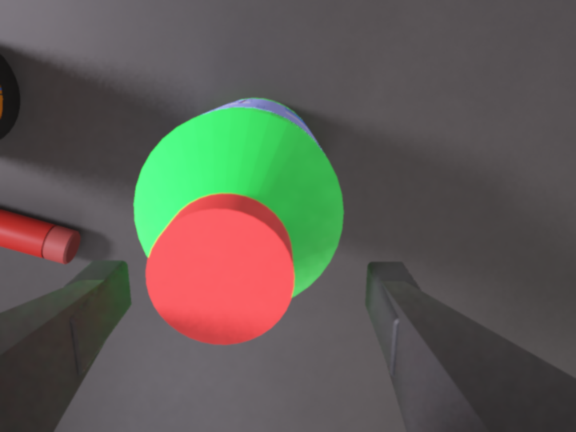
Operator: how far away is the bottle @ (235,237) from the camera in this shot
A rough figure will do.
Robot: approx. 9 cm
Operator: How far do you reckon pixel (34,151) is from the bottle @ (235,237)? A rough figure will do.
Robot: approx. 19 cm
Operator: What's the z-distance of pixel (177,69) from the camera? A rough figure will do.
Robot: approx. 22 cm
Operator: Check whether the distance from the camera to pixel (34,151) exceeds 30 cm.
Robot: no
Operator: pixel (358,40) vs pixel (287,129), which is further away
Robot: pixel (358,40)
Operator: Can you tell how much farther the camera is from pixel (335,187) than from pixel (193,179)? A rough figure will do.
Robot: approx. 2 cm
